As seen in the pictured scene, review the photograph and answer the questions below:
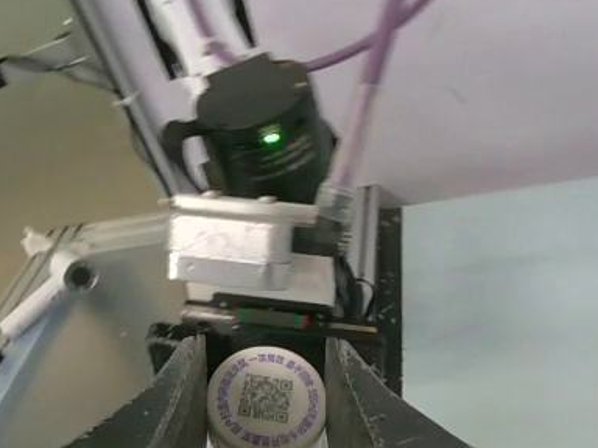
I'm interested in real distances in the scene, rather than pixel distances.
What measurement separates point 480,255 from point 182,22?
0.44m

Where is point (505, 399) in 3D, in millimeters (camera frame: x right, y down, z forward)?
(190, 161, 553)

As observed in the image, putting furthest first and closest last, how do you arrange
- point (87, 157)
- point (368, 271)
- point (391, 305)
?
point (87, 157) → point (368, 271) → point (391, 305)

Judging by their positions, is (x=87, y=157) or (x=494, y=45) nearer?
(x=494, y=45)

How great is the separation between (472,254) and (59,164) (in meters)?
0.67

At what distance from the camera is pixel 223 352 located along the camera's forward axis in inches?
9.91

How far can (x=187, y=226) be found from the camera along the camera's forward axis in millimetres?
206

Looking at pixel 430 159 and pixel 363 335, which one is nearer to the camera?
pixel 363 335

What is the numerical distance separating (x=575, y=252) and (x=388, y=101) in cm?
30.0

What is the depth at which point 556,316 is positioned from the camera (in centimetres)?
61.3

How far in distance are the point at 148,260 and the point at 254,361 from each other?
0.79 metres

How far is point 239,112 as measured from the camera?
0.27m

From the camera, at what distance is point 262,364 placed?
0.472 feet

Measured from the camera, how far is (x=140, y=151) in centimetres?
87.5

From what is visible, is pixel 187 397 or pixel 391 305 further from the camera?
pixel 391 305

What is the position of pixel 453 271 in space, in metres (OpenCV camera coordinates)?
(0.178, 0.056, 0.708)

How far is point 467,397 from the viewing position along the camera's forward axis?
22.27 inches

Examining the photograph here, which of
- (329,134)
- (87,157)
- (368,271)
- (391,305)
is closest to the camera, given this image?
(329,134)

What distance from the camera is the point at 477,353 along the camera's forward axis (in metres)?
0.60

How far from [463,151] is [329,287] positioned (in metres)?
0.64

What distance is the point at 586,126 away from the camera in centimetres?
79.5

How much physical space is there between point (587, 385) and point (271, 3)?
54.7cm

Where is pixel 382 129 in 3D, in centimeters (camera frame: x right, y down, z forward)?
(11.1, -12.5, 83.8)
